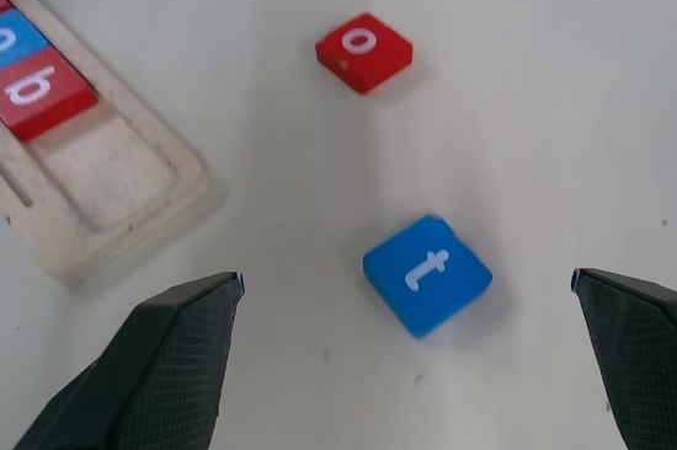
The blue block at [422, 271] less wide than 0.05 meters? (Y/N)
Y

